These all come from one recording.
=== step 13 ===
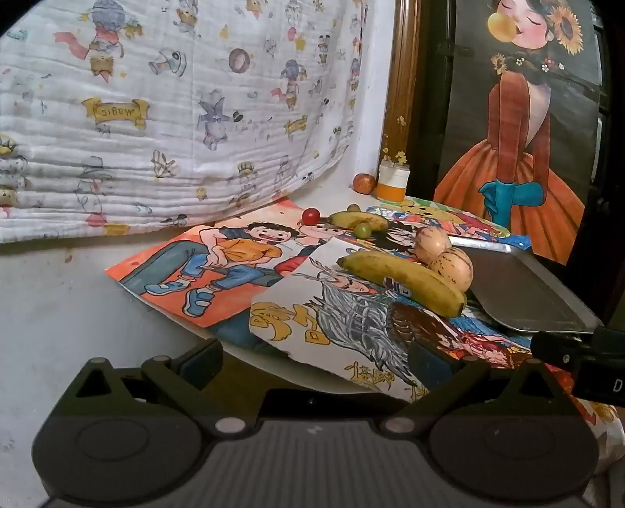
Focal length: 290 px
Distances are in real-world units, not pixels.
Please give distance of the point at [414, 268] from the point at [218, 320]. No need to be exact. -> 19cm.
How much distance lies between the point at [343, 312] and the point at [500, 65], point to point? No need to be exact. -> 108cm.
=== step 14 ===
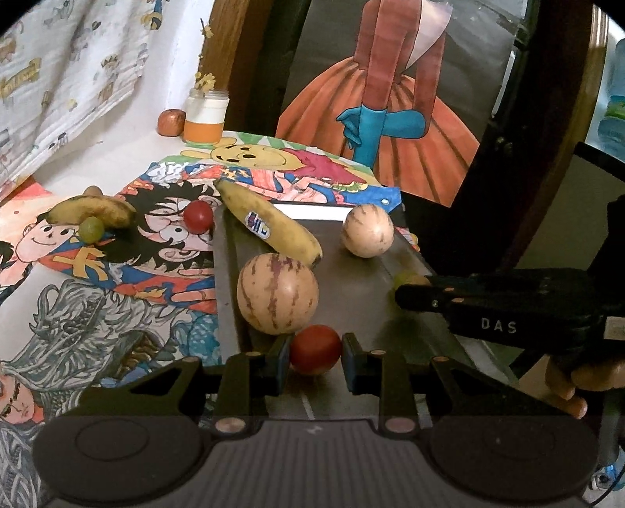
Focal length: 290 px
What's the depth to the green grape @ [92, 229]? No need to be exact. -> 20cm.
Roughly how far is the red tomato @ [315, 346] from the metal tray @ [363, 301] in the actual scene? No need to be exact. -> 10cm.
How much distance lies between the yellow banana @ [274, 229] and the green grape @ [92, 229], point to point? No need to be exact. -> 17cm.
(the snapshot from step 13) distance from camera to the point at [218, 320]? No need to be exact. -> 21cm.
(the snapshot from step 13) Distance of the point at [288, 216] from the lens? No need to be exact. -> 50cm.
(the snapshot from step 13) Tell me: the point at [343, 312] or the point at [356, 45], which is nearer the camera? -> The point at [343, 312].
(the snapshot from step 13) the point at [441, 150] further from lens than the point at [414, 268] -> Yes.
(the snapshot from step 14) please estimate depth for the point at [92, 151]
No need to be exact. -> 34cm.
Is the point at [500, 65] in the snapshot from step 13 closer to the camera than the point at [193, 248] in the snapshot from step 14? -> No.
